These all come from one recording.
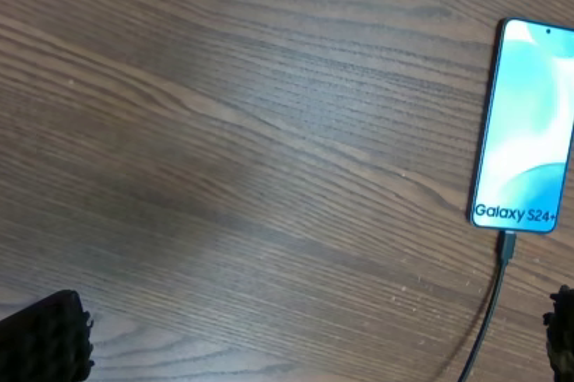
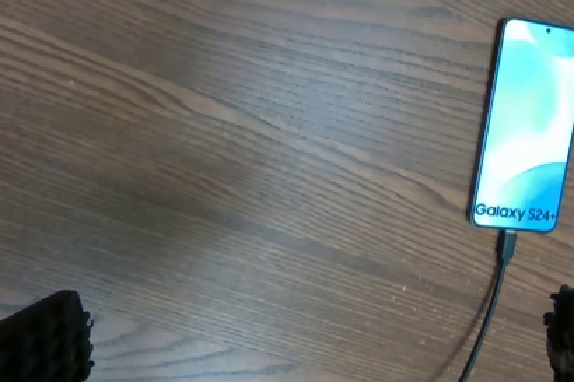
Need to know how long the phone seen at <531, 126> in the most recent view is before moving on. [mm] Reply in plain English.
156 millimeters or so.
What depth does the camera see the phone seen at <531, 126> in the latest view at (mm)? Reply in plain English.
Its depth is about 342 millimeters.
